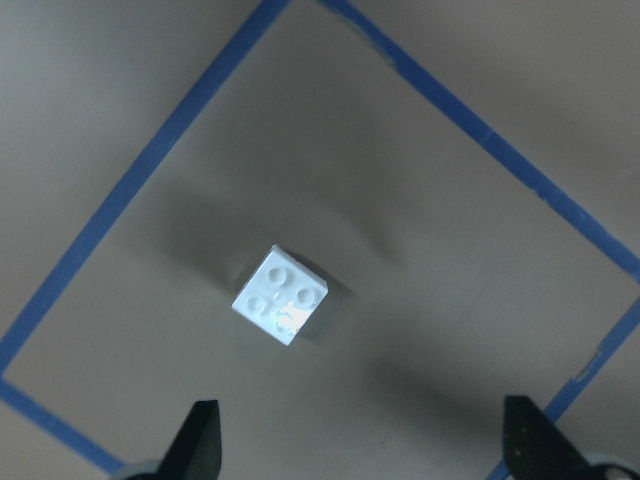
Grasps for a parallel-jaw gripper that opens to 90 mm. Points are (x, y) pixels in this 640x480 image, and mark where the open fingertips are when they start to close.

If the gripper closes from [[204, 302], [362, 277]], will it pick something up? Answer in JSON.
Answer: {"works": false, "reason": "slips"}

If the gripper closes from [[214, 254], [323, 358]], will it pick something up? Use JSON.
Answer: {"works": true}

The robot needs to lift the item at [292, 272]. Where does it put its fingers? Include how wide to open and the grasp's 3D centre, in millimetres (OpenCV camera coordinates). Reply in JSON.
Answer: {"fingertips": [[232, 259], [327, 329]], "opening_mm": 56, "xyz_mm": [-20, 25, 216]}

